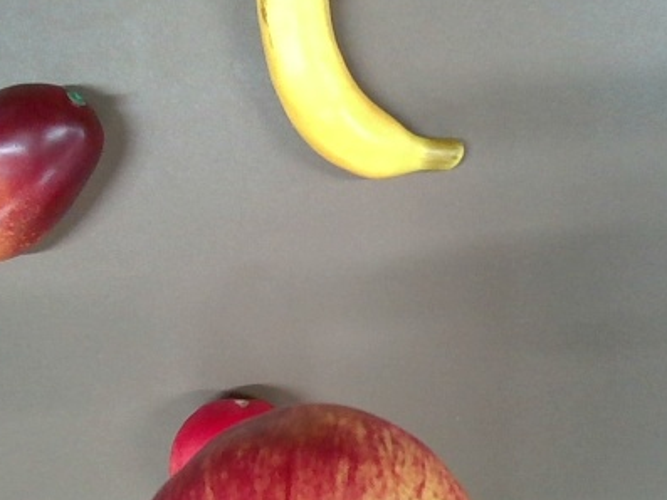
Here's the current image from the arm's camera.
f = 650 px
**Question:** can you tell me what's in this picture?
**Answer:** a few pieces of fruit, including a banana and some reddish ones, are spread out on a plain grey surface.

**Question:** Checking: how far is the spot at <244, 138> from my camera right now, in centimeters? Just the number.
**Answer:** 38.2

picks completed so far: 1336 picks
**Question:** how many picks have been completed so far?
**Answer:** 1336 picks have been completed so far.

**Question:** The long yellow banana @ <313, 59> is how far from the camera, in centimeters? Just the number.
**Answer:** 33.3

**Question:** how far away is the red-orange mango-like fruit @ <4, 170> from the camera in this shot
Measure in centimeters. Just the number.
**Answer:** 33.5

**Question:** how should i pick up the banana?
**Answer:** gently, around the middle

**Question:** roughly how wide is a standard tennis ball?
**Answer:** a tennis ball is about 6.7 cm across.

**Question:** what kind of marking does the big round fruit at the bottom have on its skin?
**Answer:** it has yellowish streaks and speckles over red.

